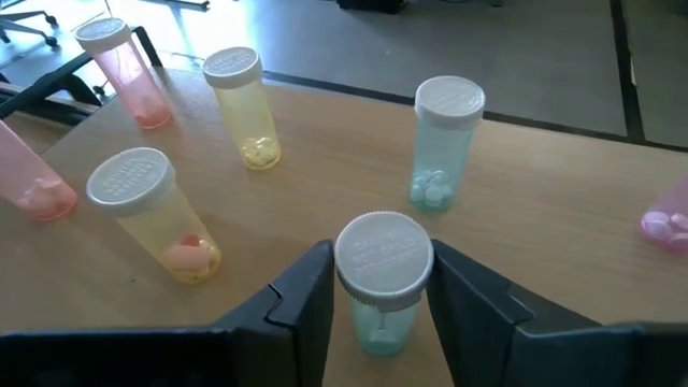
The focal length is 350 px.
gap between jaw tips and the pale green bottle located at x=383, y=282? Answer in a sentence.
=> The distance separating the pale green bottle located at x=383, y=282 from the fingertips is 23 millimetres.
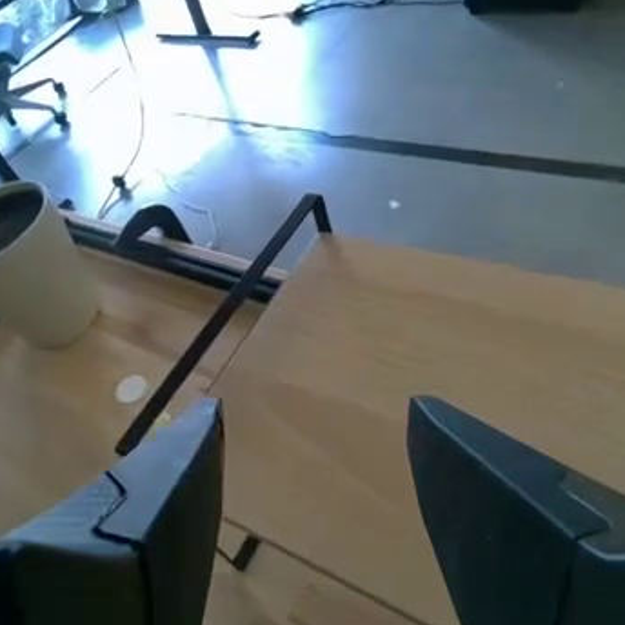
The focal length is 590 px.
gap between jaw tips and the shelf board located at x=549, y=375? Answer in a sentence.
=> The distance separating the shelf board located at x=549, y=375 from the fingertips is 226 millimetres.
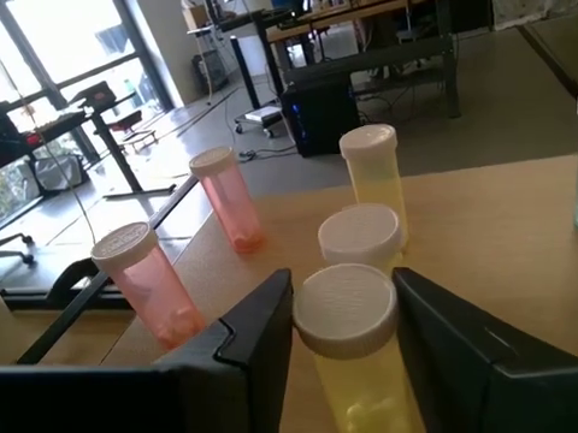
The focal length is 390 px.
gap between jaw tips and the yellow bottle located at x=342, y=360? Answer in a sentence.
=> The distance separating the yellow bottle located at x=342, y=360 from the fingertips is 22 millimetres.
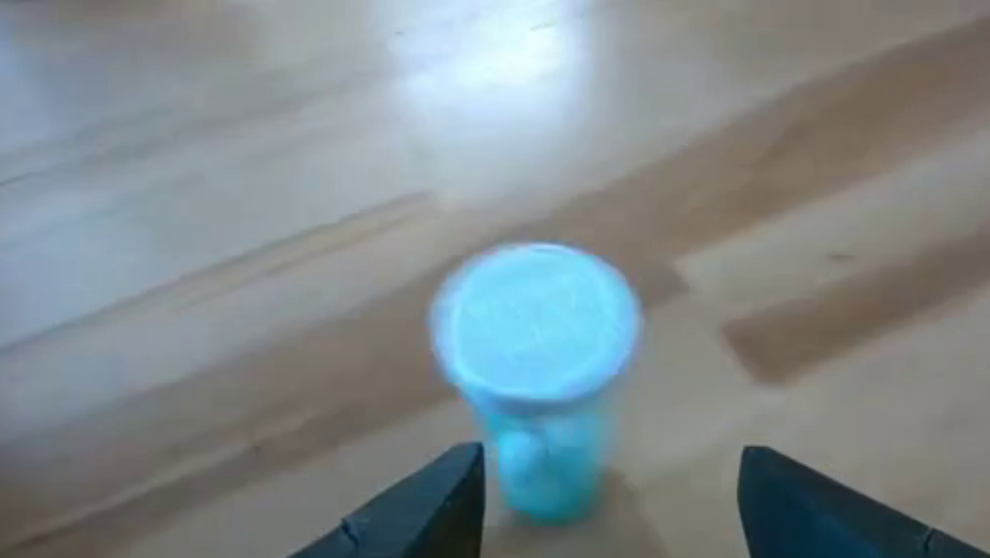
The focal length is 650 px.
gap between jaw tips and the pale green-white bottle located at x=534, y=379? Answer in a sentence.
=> The distance separating the pale green-white bottle located at x=534, y=379 from the fingertips is 28 millimetres.
